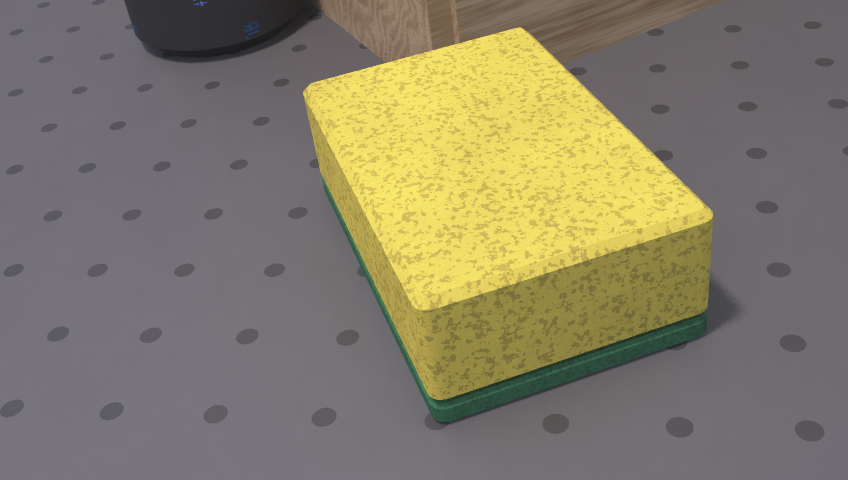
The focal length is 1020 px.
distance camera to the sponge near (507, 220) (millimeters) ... 219
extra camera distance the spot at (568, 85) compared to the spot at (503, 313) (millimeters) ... 52
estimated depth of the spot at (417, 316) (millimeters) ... 204
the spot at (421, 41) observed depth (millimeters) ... 325
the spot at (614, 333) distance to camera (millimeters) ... 223
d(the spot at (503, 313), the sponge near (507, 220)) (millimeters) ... 22
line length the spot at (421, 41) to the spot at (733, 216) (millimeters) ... 115
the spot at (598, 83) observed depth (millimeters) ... 331
